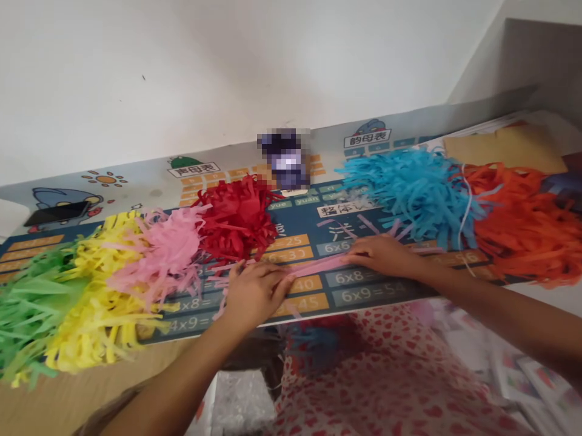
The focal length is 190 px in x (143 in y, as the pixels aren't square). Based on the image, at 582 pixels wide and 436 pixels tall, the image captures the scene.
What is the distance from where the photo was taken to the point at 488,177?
35.6 cm

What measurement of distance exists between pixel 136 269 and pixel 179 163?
1.144 feet

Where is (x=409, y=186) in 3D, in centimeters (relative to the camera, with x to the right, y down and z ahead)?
(24.2, -8.6, 37.7)

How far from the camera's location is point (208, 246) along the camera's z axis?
40.6cm

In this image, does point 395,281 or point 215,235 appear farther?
point 215,235

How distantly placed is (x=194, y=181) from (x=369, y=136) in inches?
20.68

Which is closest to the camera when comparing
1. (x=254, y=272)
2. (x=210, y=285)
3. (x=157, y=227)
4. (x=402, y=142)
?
(x=254, y=272)

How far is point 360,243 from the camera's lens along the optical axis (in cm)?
34.0

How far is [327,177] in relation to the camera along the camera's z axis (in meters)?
0.51

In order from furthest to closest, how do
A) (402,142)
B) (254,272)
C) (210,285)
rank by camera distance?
(402,142) > (210,285) > (254,272)

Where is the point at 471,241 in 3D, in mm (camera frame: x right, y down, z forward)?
(332, 56, 332)

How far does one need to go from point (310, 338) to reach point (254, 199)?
43.5cm

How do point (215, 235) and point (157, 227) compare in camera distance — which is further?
point (157, 227)

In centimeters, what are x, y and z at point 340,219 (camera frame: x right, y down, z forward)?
(11.0, 0.6, 41.4)

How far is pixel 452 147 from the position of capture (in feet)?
1.50

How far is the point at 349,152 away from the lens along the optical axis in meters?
0.54

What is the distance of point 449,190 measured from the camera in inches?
14.01

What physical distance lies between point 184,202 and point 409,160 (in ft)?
1.91

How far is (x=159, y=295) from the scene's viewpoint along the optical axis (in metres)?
0.37

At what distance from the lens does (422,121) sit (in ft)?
1.54

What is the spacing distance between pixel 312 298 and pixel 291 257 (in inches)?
4.08

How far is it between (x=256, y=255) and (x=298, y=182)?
24.5cm
